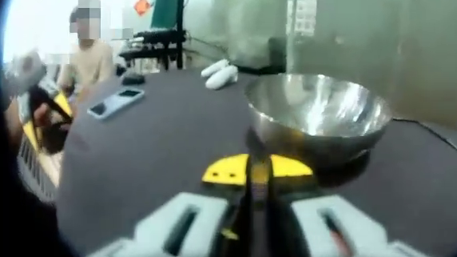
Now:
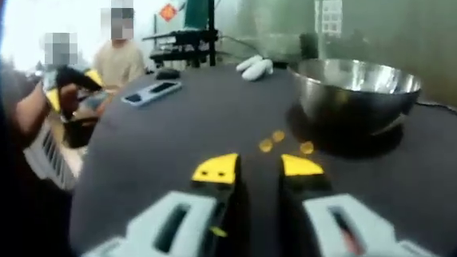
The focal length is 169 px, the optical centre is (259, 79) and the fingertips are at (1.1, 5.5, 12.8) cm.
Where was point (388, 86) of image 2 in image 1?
[353, 111]
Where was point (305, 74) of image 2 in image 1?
[264, 94]
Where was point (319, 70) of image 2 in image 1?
[280, 87]
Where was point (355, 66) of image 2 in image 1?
[319, 82]
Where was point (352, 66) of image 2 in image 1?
[317, 82]
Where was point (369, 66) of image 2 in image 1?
[335, 85]
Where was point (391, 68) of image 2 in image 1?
[358, 86]
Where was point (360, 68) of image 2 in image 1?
[325, 86]
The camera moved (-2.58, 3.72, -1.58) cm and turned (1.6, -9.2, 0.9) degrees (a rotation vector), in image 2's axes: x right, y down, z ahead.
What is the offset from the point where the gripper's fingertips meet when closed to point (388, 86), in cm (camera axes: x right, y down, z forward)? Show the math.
In image 1: (353, 111)
Lens distortion: too large to triangulate
Depth ≈ 21.0 cm
Right of the camera ≈ 20.6 cm
Down from the camera ≈ 1.2 cm
Offset = (right, down, depth) - fingertips = (20.6, 1.2, 21.0) - (1.1, 5.5, 12.8) = (19.5, -4.3, 8.2) cm
Would closing now pinch that exact spot? no
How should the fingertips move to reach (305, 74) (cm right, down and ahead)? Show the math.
In image 1: (264, 94)
Lens distortion: small
Without the rotation = (264, 94) rotated by (-1.6, 9.2, -0.9) degrees = (292, 99)
Parallax in y = 99 - 74 = 25 px
Pixels from centre = 99 - 79 = 20 px
Depth = (focal length * move down - pixels from centre * move ahead) / parallax = (169 * 3.72 - 20 * (-1.58)) / 25 = (628.68 - (-31.6)) / 25 = 660.28 / 25 = 26.4 cm
Right of the camera ≈ 7.4 cm
Down from the camera ≈ -0.8 cm
Offset = (right, down, depth) - fingertips = (7.4, -0.8, 26.4) - (1.1, 5.5, 12.8) = (6.3, -6.3, 13.6) cm
Would closing now pinch that exact spot? no
